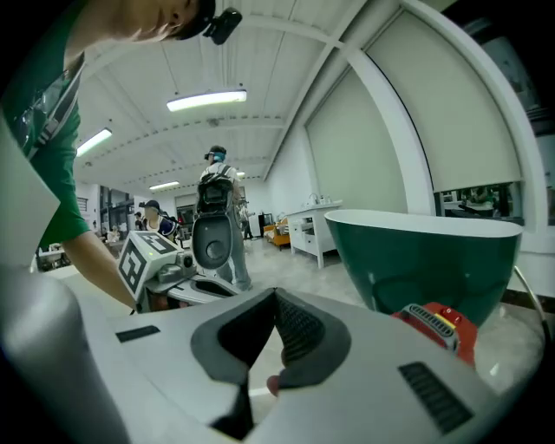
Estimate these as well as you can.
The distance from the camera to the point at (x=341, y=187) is 1.76 meters.
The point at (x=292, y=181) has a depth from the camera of 3.03 meters.
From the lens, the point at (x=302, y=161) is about 2.43 meters away.
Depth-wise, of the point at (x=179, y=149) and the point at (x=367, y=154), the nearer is the point at (x=367, y=154).
